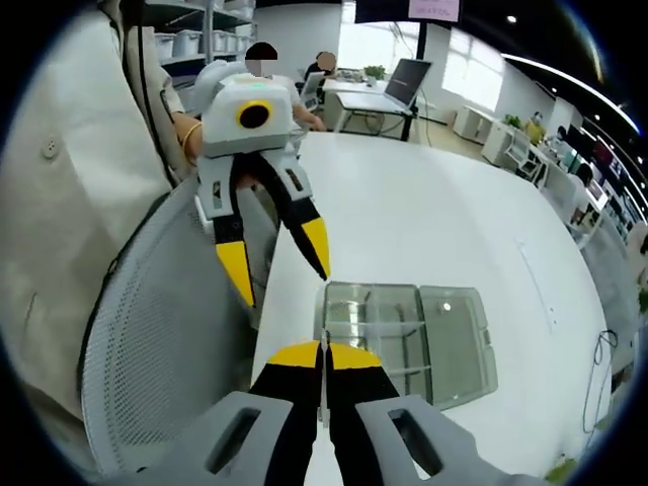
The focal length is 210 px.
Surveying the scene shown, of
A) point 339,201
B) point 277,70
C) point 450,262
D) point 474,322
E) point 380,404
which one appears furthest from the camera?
point 277,70

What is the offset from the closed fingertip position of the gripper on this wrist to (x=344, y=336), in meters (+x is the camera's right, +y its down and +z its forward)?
(0.021, 0.049, 0.125)

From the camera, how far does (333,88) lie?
1660mm

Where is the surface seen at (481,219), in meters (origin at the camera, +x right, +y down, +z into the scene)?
(0.392, -0.071, 0.429)

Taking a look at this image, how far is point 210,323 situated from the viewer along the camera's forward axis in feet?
0.807

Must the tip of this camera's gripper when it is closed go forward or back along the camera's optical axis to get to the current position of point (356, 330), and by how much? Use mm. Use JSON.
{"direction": "forward", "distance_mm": 110}

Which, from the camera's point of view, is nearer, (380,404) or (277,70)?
(380,404)

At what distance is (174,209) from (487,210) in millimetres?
675

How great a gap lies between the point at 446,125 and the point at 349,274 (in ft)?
16.921

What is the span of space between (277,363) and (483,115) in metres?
4.797

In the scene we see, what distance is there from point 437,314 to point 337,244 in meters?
0.191

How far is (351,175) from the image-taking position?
1.624ft

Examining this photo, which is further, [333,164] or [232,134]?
[333,164]

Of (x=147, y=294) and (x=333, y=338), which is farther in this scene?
(x=333, y=338)

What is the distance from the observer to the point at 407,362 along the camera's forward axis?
0.746 feet

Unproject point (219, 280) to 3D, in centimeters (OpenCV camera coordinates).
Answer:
(-15.7, 5.0, 28.9)

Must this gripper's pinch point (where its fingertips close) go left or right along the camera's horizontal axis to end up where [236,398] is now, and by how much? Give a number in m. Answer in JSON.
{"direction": "left", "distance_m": 0.033}

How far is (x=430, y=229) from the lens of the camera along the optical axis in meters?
0.389

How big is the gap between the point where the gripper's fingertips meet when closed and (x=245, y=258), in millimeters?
80

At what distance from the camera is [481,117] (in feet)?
9.222

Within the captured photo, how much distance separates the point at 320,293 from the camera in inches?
11.52

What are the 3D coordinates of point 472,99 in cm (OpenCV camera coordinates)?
(327.7, -329.1, 303.2)

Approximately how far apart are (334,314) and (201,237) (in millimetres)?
206

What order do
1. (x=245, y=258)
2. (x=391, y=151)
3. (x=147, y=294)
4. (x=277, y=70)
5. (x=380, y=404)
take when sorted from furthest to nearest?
(x=277, y=70) → (x=391, y=151) → (x=147, y=294) → (x=245, y=258) → (x=380, y=404)

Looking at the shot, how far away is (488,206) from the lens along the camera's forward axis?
0.474 m

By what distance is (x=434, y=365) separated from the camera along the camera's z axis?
7.91 inches

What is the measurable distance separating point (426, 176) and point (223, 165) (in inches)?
21.36
